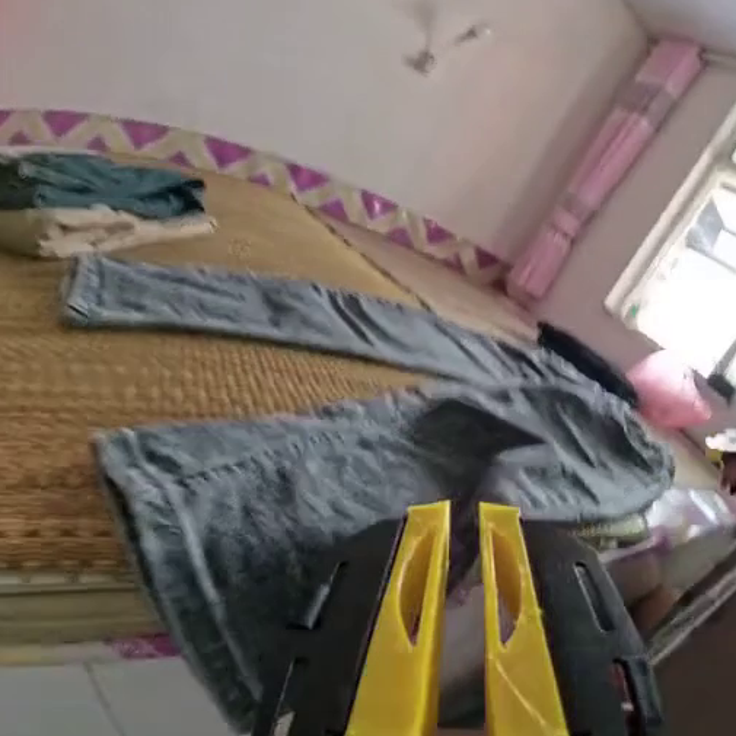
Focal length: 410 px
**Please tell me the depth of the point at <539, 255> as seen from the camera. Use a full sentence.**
Seen from the camera, the point at <539, 255> lies at a depth of 2210 mm.

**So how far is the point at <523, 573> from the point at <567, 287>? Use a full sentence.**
A straight line from the point at <523, 573> to the point at <567, 287> would be 2388 mm long.

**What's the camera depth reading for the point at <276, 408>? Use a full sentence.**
In this image, the depth of the point at <276, 408> is roughly 276 mm.

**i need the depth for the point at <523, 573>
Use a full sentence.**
The camera is separated from the point at <523, 573> by 78 mm.

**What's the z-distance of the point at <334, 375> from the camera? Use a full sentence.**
The z-distance from the camera to the point at <334, 375> is 361 mm.

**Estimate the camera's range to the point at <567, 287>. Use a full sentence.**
In this image, the depth of the point at <567, 287> is roughly 2154 mm.

